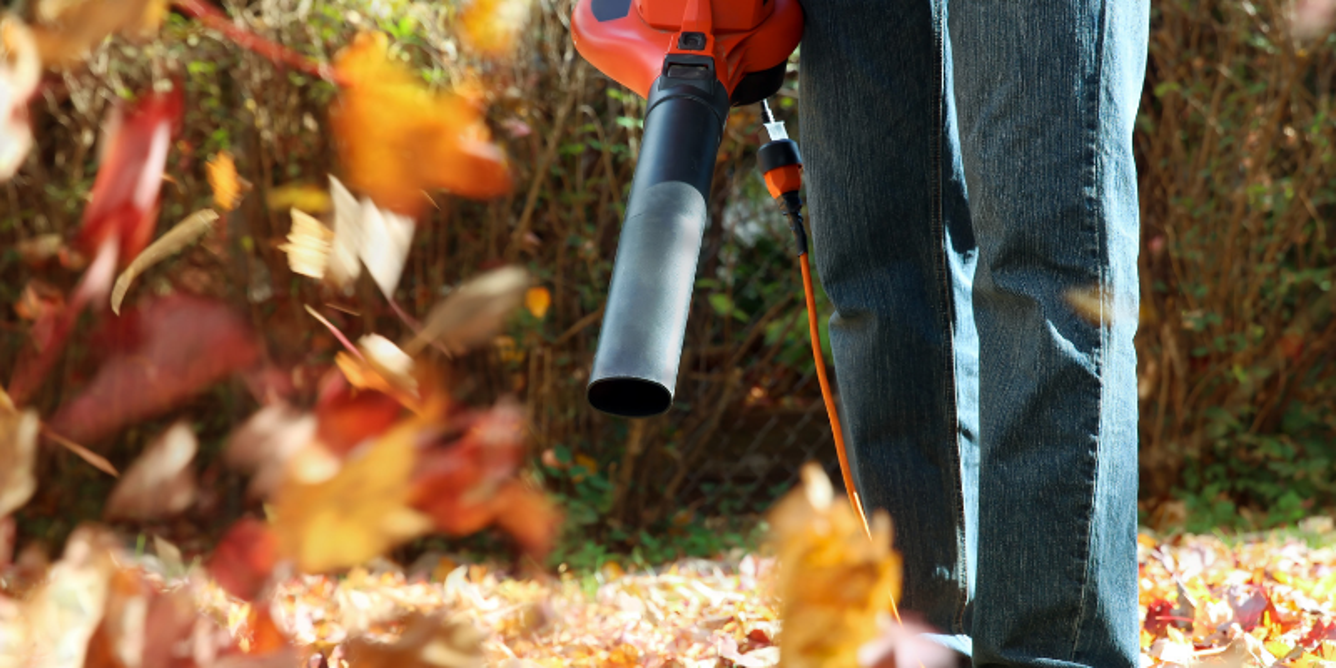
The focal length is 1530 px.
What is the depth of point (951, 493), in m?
1.950
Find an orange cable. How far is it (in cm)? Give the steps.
Location: (832, 406)
Edges: (799, 256), (895, 620)
Size in the image = √((895 − 799)² + (620 − 256)²) = 376 px
Real size ≈ 46.8 cm
Distance from the camera = focal length × real size ÷ size in the image = 1530 × 46.8 ÷ 376 = 190.4 cm
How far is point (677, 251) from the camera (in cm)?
128.4
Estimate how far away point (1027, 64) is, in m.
1.623
